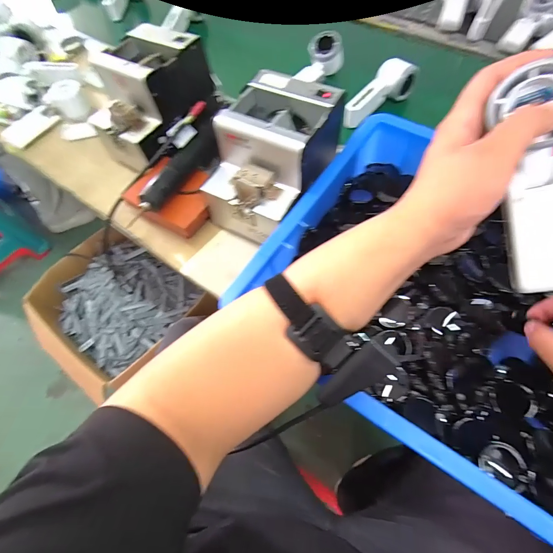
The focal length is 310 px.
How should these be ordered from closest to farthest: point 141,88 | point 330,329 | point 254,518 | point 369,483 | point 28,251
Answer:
point 330,329, point 254,518, point 141,88, point 369,483, point 28,251

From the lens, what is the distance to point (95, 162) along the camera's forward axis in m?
0.578

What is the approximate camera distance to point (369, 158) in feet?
1.590

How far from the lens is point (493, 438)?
30.9 centimetres

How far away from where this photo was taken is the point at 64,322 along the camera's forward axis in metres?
0.831

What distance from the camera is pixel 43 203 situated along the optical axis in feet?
4.060

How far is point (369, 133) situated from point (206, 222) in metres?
0.274

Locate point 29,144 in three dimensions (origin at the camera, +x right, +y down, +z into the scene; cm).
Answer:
(-47.5, -25.3, 59.0)

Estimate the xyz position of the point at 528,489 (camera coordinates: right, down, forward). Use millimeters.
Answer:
(230, 194, 280)

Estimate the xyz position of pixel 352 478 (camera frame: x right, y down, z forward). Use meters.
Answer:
(0.177, 0.470, 0.718)

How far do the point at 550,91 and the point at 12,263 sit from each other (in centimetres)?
161.1

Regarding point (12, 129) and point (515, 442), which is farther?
point (12, 129)

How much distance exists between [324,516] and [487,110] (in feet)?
1.613

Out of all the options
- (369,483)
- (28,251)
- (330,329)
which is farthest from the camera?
(28,251)

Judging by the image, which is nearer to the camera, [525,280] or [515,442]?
[525,280]

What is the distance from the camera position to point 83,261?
0.870m

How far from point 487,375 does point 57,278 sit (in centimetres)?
95.5

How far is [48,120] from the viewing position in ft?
1.998

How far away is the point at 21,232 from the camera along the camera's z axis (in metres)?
1.235

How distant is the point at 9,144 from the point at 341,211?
63.7cm

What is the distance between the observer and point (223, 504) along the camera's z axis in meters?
0.354

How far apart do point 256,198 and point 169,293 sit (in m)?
0.585

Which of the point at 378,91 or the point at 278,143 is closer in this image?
the point at 278,143
